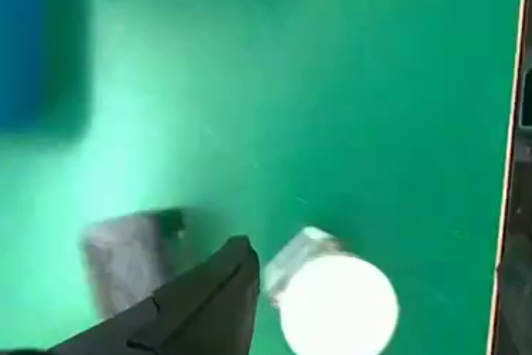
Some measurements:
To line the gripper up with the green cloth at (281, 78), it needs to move 4 cm left.
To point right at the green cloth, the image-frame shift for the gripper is up.
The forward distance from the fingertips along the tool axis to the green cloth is 20 cm.
